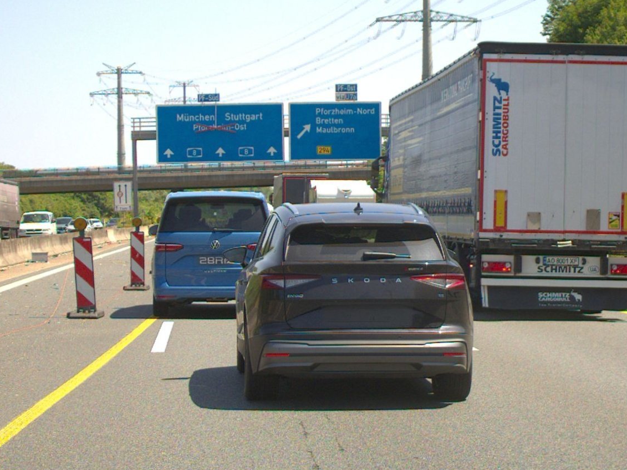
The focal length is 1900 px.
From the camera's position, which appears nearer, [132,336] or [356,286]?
[356,286]

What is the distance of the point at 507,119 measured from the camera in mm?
27060

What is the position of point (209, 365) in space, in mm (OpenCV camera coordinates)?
(-1037, 1296, 18998)

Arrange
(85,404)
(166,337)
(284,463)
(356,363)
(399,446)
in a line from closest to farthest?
(284,463) < (399,446) < (356,363) < (85,404) < (166,337)

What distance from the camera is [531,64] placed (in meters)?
27.0

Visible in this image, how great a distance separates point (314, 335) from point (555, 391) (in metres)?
3.14

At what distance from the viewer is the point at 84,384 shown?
1686 centimetres

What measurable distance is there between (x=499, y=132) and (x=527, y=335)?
12.5 ft

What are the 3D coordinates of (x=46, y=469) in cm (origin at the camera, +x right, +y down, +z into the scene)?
(-158, 138, 1121)

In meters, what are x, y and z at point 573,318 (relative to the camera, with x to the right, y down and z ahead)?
(3.84, 1.23, 28.06)

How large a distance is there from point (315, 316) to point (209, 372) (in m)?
4.29

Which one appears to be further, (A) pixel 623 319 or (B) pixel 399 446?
(A) pixel 623 319

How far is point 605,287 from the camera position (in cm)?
2718

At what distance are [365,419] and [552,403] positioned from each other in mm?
1995

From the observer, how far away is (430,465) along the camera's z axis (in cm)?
1163

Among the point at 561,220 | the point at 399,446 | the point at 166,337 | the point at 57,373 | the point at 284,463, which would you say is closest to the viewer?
the point at 284,463

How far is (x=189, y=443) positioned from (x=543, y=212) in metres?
15.0

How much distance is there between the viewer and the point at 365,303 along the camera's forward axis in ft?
46.7

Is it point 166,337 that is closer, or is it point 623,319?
point 166,337

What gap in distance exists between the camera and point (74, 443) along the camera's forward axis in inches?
496

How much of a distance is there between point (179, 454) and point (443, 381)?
3.11 metres

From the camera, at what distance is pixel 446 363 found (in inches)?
560

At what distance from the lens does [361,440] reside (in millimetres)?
12705
